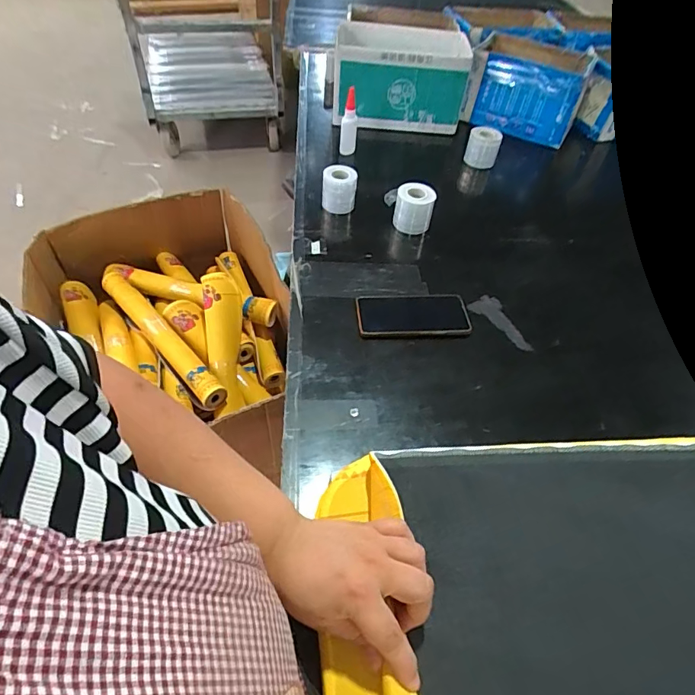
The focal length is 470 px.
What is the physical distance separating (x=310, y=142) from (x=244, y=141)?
5.214 ft

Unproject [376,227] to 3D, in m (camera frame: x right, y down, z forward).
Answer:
(0.053, -0.218, 0.855)

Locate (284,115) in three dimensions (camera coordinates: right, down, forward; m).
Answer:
(-0.307, -1.133, 2.299)

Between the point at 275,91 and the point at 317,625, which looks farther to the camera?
the point at 275,91

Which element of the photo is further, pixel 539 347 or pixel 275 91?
pixel 275 91

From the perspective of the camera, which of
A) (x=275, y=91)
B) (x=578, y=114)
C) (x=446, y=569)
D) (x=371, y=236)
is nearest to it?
(x=446, y=569)

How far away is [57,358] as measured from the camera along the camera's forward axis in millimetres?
235

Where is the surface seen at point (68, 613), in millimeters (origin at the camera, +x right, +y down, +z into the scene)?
(-90, 86, 152)

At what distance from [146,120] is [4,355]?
244.7cm

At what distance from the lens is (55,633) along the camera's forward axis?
145mm

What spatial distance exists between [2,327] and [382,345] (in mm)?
499

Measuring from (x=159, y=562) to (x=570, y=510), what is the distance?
401mm

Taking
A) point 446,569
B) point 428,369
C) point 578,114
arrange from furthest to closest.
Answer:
point 578,114 > point 428,369 > point 446,569

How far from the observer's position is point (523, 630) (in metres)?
0.39

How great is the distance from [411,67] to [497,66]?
7.95 inches

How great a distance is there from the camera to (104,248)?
4.285 feet

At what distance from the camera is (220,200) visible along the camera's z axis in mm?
1286

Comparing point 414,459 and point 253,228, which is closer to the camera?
point 414,459

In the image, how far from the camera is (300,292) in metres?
0.73

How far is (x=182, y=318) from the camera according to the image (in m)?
1.15

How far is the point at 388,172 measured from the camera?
1.15 meters

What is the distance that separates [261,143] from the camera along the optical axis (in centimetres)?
245.1

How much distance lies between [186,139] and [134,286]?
1483 mm
